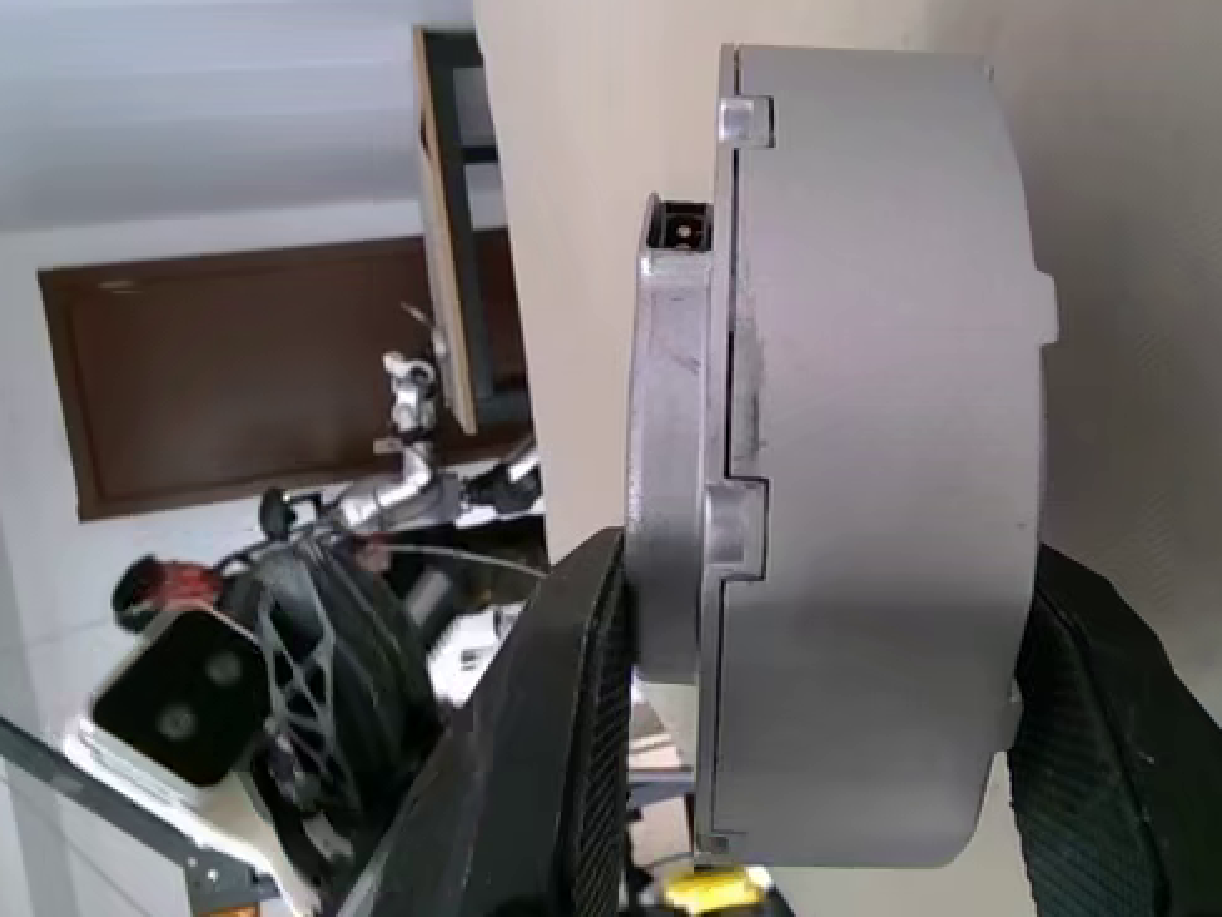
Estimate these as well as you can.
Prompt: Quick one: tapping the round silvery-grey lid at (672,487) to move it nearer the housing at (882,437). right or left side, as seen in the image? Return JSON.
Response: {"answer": "left"}

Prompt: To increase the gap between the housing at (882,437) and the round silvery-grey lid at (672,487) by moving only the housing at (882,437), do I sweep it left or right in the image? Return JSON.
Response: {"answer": "right"}

